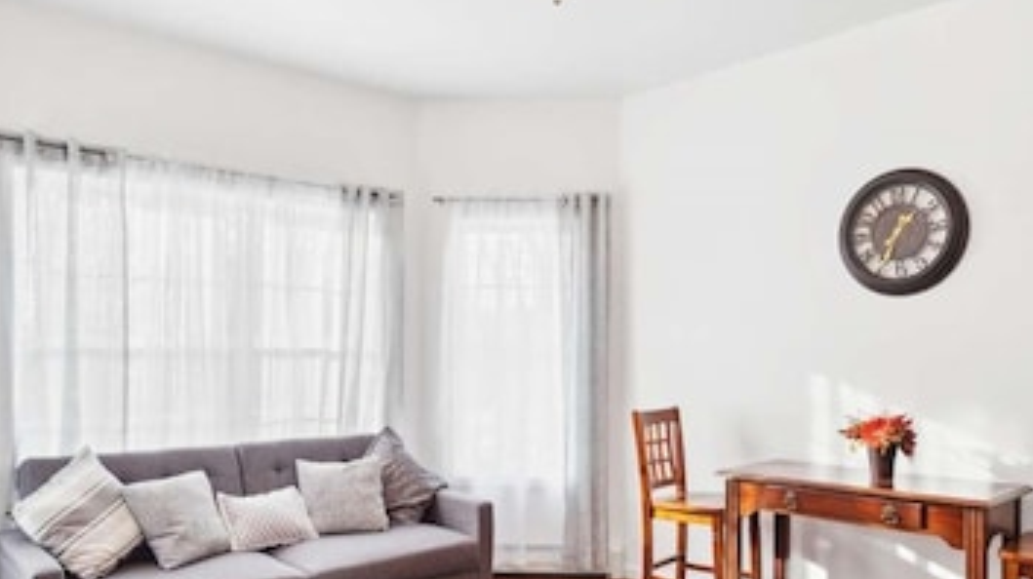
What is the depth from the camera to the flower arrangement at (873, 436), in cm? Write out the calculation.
Edges: (838, 431), (917, 440)
True size parallel to the image plane ≈ 32.6 cm
Size in pixels = sqrt((917 - 838)^2 + (440 - 431)^2) = 80 px
Focal length ≈ 800 px
Distance = focal length * true size / size in pixels = 800 * 32.6 / 80 = 326.0 cm
